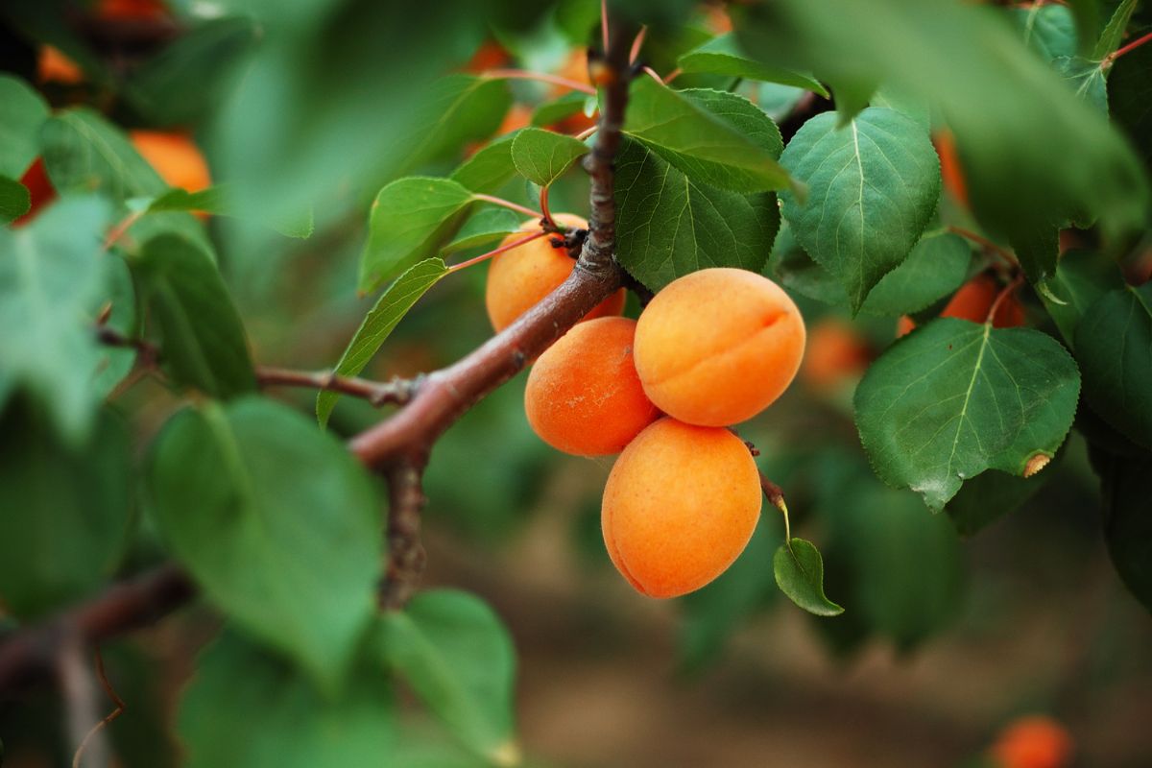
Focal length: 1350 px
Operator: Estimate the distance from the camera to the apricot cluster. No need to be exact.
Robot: Its depth is about 38cm.
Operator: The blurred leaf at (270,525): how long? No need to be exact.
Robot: My estimate is 6cm.
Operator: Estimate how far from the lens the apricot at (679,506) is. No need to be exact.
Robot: Roughly 36cm.
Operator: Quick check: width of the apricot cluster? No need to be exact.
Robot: Approximately 7cm.
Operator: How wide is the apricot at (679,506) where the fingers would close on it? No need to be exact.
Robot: About 4cm across.
